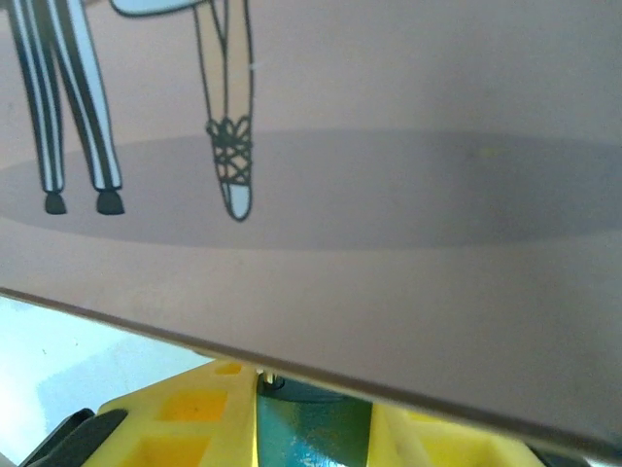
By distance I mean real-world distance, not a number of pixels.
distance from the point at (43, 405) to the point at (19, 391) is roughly 3.8 centimetres
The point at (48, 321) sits 26.3 centimetres from the camera.
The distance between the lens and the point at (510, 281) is 3.7 centimetres.
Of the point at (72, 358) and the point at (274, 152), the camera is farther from the point at (72, 358).
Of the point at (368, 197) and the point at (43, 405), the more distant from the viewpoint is the point at (43, 405).
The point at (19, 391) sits 31.8 centimetres from the camera.
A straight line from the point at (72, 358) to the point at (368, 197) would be 28.9 centimetres long.
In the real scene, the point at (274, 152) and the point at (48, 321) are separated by 29.2 centimetres, point to point.
